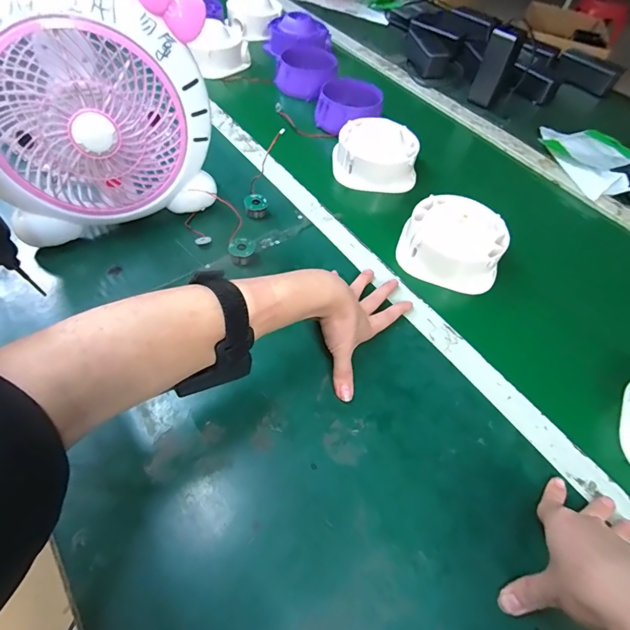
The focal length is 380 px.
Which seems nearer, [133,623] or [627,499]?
[133,623]

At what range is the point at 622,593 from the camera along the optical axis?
22.6cm

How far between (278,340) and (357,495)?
0.566 ft

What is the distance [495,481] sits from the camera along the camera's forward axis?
0.359m

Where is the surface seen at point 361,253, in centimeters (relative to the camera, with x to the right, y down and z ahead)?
(6.3, -8.3, 51.9)

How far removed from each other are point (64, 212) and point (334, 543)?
1.484ft

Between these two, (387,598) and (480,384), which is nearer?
(387,598)

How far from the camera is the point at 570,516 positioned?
294 millimetres

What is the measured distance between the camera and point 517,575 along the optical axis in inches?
12.36

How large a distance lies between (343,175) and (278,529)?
1.672 feet

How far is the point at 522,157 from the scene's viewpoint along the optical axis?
70.1cm

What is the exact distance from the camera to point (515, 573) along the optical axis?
12.44 inches

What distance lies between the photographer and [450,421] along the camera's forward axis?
392 mm

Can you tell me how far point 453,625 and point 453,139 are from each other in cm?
86.5

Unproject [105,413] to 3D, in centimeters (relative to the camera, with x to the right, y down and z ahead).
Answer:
(-13.3, 6.3, 24.5)

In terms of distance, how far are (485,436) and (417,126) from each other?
2.441ft

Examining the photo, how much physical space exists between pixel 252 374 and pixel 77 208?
282 mm

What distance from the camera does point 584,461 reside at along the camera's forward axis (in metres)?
0.383

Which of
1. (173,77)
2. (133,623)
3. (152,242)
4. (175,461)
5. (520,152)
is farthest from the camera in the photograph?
(520,152)

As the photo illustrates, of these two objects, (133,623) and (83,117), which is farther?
(83,117)

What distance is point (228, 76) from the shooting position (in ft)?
2.577

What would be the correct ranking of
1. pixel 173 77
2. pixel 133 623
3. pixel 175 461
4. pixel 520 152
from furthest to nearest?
1. pixel 520 152
2. pixel 173 77
3. pixel 175 461
4. pixel 133 623

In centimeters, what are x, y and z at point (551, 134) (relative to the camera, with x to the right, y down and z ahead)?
(44.3, -33.8, 71.9)
